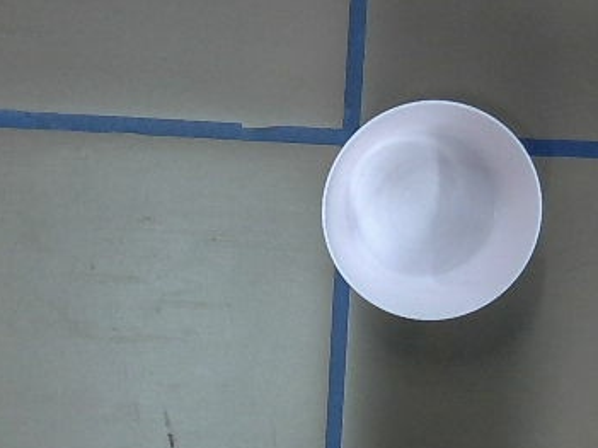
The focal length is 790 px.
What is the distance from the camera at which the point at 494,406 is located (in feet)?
1.576

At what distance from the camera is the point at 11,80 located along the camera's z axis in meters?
0.477

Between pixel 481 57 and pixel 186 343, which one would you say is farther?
pixel 186 343

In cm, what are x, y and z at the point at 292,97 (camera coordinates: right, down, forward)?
(-0.4, -7.3, 46.8)

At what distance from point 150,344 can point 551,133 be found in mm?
273

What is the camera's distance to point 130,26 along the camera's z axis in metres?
0.469

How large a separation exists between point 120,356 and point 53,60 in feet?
0.591

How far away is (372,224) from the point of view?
1.544 ft

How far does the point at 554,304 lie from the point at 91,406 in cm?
29.5

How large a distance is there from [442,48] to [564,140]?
90 millimetres

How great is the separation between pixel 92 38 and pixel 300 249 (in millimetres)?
170

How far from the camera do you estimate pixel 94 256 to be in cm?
48.6

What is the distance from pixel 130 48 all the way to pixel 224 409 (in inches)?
8.81

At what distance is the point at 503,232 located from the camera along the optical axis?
1.472 ft

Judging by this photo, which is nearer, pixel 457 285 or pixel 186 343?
pixel 457 285

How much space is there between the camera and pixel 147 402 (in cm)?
49.5

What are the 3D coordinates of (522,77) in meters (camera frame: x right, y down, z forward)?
(0.130, -0.085, 0.457)

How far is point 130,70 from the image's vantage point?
47.2 cm

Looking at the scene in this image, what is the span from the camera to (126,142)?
1.564 feet

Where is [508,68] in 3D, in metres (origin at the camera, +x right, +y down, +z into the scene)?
(0.122, -0.090, 0.457)
